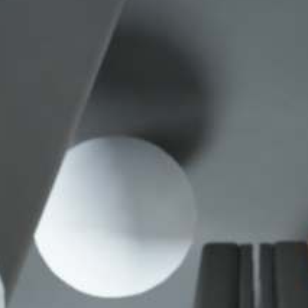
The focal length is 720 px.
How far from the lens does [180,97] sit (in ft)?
0.63

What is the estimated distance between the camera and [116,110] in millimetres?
200

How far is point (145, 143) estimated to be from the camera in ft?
0.63

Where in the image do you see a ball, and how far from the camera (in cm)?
(117, 217), 17.6 cm

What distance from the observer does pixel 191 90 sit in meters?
0.19
